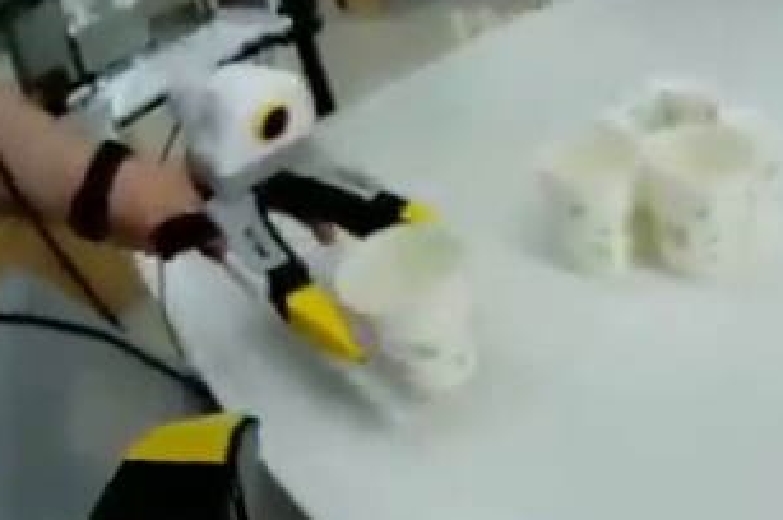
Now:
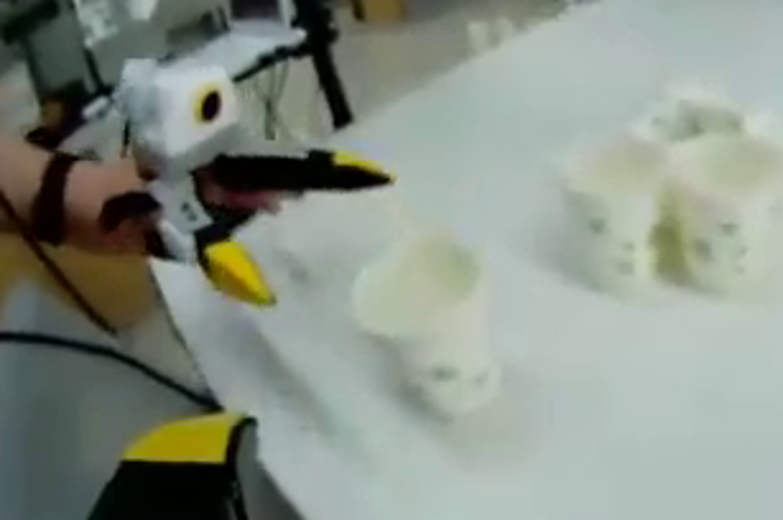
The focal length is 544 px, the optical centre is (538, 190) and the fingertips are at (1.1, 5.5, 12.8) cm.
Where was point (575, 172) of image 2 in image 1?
[554, 160]
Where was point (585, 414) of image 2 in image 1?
[563, 393]
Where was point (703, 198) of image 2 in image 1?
[678, 186]
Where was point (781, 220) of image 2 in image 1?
[756, 209]
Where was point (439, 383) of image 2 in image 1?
[420, 361]
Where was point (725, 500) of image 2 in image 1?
[704, 482]
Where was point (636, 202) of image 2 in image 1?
[613, 189]
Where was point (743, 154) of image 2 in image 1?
[718, 143]
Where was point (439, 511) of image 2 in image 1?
[421, 486]
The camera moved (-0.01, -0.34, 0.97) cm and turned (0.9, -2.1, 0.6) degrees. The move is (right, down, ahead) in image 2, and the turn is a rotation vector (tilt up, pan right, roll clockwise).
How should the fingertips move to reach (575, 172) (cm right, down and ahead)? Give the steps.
Same point in image 1: (554, 160)
Lens distortion: small
Without the rotation = (554, 160) rotated by (-0.9, 2.1, -0.6) degrees = (574, 168)
Shift in y = 168 - 172 = -4 px, too small to triangulate
Estimated depth ~ 34.7 cm
Right of the camera = (x - centre x) * depth / focal length = (575 - 538) * 34.7 / 544 = 2.4 cm
Down from the camera = (y - centre y) * depth / focal length = (172 - 190) * 34.7 / 544 = -1.1 cm
From the fingertips = (right, down, depth) - fingertips = (2.4, -1.1, 34.7) - (1.1, 5.5, 12.8) = (1.3, -6.6, 21.9) cm
Between the fingers? no
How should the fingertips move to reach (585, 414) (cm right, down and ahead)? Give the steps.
Same point in image 1: (563, 393)
Lens distortion: too large to triangulate
Estimated depth ~ 28.1 cm
Right of the camera ~ 2.6 cm
Down from the camera ~ 12.4 cm
From the fingertips = (right, down, depth) - fingertips = (2.6, 12.4, 28.1) - (1.1, 5.5, 12.8) = (1.5, 6.9, 15.3) cm
Between the fingers? no
